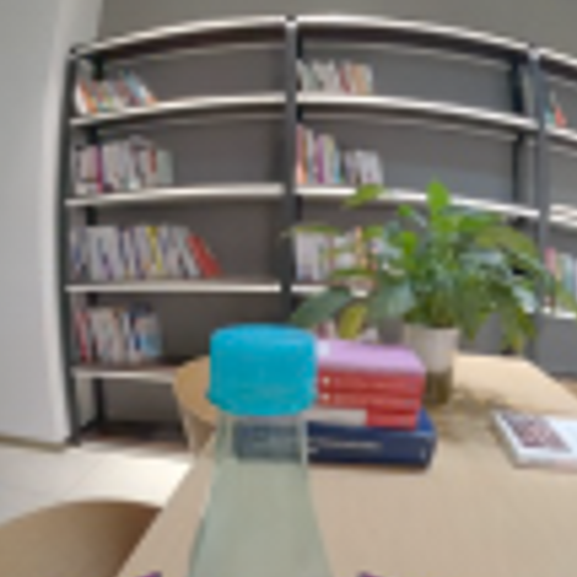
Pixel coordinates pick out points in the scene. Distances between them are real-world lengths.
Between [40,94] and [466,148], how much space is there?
6.605ft

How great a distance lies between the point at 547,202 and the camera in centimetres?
175.3

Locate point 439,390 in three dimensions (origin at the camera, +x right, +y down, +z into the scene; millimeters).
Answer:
(257, 163, 757)

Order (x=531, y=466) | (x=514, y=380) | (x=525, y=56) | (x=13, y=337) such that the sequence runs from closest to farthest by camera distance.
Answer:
(x=531, y=466)
(x=514, y=380)
(x=525, y=56)
(x=13, y=337)

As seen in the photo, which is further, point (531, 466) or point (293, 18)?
point (293, 18)

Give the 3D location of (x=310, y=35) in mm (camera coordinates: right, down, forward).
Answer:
(121, -1239, 2020)

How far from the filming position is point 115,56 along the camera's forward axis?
2149mm

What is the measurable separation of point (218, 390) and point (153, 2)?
8.993 feet

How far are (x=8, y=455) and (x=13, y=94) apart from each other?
1854 mm

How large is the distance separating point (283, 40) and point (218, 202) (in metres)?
0.892

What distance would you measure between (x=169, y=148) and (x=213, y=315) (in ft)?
2.865

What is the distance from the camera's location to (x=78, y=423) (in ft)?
7.199

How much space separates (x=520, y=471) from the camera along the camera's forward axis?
1.669 ft

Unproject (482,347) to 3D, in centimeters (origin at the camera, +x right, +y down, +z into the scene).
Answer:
(94.8, 24.8, 215.6)

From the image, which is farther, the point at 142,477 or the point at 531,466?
the point at 142,477

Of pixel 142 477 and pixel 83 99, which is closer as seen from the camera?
pixel 142 477

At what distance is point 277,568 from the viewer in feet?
0.396

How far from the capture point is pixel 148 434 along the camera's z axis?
2269mm

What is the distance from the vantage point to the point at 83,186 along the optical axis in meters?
2.117

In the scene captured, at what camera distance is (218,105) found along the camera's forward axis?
6.367 ft

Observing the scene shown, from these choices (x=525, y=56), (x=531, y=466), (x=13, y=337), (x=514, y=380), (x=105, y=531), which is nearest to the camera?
(x=105, y=531)

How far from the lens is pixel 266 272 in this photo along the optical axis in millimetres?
2244

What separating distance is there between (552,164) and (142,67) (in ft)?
6.882
